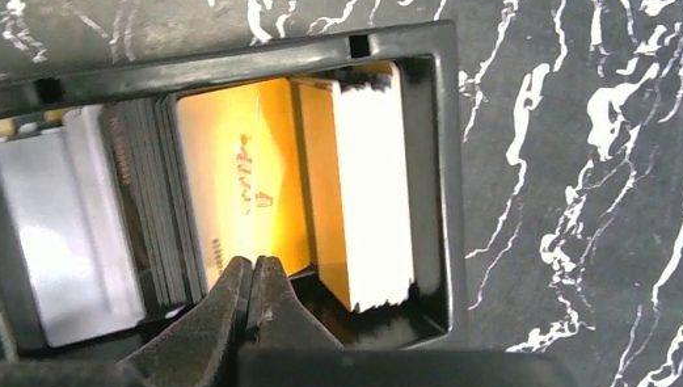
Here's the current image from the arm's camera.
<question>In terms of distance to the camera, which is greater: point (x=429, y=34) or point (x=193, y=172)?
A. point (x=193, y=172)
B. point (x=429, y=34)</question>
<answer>A</answer>
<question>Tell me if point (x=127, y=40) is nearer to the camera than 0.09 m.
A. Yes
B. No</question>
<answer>B</answer>
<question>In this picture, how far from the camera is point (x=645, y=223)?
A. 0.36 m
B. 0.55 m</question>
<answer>A</answer>
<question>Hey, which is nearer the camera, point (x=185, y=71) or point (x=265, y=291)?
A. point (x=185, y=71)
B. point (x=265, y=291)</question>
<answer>B</answer>
